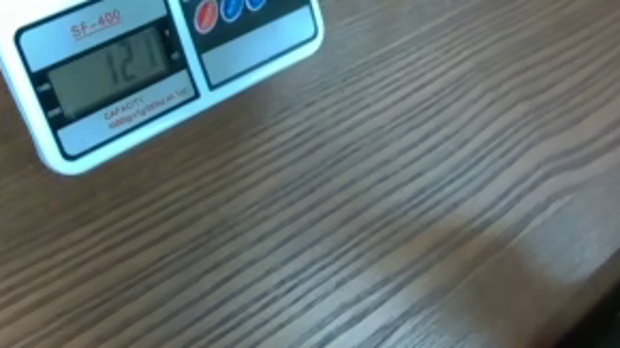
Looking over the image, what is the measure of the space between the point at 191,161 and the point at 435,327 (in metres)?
0.19

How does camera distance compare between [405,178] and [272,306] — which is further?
[405,178]

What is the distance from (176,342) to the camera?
0.31m

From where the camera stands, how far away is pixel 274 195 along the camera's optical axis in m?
0.34

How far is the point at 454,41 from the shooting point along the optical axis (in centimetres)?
41.7

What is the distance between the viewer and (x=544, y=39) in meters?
0.47

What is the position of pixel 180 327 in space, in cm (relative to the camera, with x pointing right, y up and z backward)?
(-6.0, -7.1, -31.4)

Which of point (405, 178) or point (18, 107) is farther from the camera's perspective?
point (405, 178)

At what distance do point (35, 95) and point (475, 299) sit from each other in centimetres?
29.2

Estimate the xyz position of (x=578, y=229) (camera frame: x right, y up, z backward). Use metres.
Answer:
(0.175, -0.037, -0.495)

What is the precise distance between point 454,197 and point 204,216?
16.6 centimetres

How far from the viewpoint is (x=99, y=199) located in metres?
0.29

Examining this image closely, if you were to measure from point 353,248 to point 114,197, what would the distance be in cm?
13.8

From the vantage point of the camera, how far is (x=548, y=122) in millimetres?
473

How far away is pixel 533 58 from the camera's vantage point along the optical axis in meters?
0.46

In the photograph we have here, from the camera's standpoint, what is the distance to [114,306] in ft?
0.96

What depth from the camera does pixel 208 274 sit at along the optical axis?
0.32 metres

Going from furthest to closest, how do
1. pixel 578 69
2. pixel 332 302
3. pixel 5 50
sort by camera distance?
pixel 578 69
pixel 332 302
pixel 5 50

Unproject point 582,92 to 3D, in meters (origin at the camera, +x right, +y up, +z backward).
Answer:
(0.178, 0.054, -0.494)

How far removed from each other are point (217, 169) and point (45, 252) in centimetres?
8.8

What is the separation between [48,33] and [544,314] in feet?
1.20

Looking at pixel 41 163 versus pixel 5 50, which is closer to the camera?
pixel 5 50

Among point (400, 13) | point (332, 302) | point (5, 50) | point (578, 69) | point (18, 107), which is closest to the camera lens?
point (5, 50)
